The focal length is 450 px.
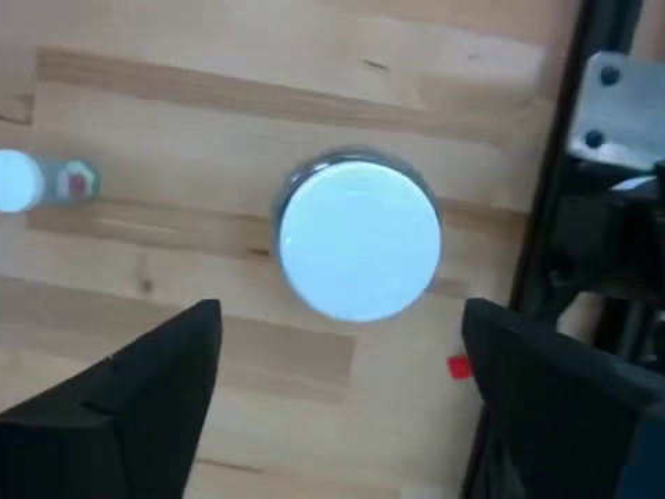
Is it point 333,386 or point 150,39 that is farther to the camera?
point 333,386

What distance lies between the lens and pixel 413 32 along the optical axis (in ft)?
0.770

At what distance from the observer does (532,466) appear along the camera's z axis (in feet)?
0.275

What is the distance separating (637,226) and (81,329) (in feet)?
0.932

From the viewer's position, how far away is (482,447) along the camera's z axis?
26.4cm

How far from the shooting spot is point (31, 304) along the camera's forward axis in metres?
0.251

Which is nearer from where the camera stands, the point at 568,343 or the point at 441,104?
the point at 568,343

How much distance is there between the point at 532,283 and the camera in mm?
244

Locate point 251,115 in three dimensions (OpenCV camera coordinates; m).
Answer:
(-0.044, -0.072, 0.239)

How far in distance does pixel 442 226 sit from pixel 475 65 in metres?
0.086

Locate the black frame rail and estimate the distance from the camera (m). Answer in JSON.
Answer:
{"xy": [564, 176], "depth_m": 0.231}

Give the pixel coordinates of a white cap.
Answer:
(358,239)

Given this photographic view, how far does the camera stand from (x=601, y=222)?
0.197 m

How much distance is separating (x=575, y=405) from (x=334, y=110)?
0.198m

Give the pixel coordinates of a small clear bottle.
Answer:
(22, 182)

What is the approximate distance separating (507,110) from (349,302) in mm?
161

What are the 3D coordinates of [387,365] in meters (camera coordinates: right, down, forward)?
(0.031, 0.068, 0.265)

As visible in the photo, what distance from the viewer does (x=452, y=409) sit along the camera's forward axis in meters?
0.272

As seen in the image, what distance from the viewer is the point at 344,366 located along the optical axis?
0.264 meters

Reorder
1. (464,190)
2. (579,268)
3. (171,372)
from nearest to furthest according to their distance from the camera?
(171,372), (579,268), (464,190)
